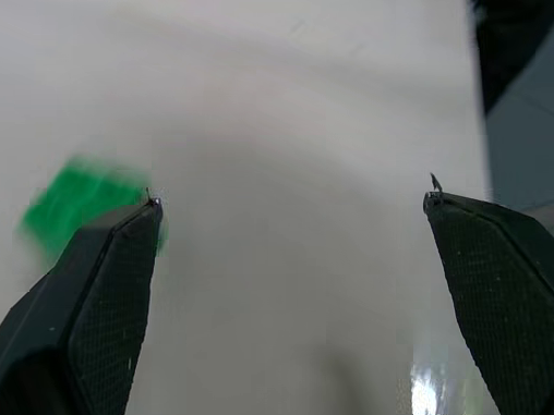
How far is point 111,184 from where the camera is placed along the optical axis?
14.4cm

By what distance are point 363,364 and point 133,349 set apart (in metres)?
0.09

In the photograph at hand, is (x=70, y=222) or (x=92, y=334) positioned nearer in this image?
(x=92, y=334)

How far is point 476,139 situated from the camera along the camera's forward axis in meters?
0.21

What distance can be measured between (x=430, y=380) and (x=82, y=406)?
116mm

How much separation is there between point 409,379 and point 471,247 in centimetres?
7.6

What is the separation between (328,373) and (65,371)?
0.10 meters

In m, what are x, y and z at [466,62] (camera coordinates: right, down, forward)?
(0.111, -0.086, 0.253)

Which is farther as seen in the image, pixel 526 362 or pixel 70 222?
pixel 70 222

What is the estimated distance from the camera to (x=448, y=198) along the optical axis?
0.321 feet

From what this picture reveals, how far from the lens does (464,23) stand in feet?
0.92

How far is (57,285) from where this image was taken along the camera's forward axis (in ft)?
0.21

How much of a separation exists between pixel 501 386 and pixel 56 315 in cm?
7.3

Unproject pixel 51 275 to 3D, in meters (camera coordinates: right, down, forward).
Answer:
(-0.036, 0.011, 0.066)

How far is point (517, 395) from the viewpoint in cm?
7.1

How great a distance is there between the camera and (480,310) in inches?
3.20

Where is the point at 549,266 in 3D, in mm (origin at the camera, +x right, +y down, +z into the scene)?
(42, 9, 68)

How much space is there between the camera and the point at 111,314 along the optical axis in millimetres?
69

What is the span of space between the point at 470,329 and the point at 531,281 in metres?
0.02

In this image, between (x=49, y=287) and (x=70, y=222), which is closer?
(x=49, y=287)

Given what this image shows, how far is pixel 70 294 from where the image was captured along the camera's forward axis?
0.06 meters
